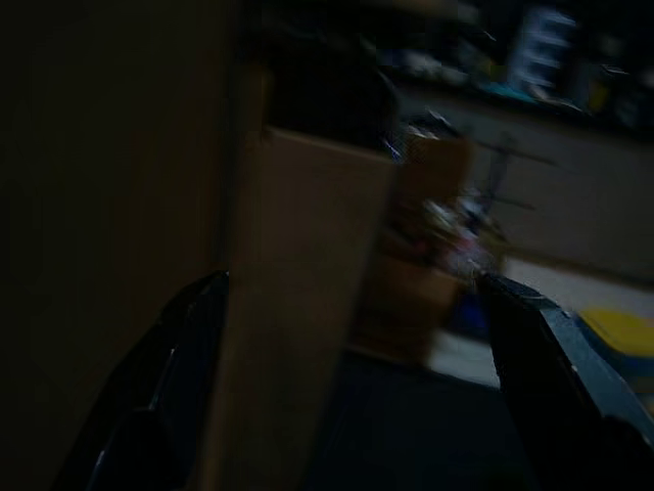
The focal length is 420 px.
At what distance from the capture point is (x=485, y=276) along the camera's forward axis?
0.336 feet

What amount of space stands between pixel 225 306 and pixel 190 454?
4.2 cm

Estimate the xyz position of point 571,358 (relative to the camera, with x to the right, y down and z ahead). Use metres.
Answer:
(0.041, 0.020, 0.071)

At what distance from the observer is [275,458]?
0.221 metres

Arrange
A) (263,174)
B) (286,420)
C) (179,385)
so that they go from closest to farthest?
(179,385), (263,174), (286,420)

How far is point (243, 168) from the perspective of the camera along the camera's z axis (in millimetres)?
151

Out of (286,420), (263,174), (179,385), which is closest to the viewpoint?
(179,385)

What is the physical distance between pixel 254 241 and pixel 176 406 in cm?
9.2

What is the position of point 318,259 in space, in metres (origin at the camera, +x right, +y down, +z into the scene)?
(-0.006, 0.007, 0.166)

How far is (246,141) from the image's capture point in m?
0.149

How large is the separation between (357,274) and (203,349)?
8.7 cm

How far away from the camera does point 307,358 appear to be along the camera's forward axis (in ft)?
0.622

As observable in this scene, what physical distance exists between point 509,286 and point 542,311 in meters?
0.013

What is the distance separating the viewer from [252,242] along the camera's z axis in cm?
16.1

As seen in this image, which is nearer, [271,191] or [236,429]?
[271,191]

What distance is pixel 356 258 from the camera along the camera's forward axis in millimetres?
166

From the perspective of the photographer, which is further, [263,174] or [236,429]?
[236,429]

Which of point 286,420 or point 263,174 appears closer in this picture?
point 263,174

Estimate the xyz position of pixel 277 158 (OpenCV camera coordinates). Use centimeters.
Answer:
(-1.9, -2.9, 14.6)

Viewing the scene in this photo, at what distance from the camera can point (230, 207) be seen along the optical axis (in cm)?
15.9

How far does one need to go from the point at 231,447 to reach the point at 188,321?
163 millimetres

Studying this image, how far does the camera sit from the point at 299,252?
164 millimetres

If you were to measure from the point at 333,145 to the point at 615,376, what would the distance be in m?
0.106
